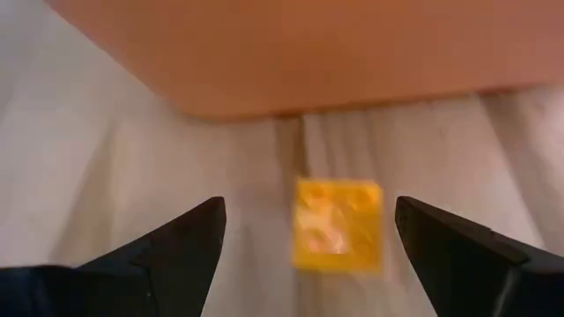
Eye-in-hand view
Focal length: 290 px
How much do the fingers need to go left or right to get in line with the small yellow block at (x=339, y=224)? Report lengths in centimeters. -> 0.8 cm right.
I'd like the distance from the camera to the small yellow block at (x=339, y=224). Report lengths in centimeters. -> Approx. 10.3 cm.
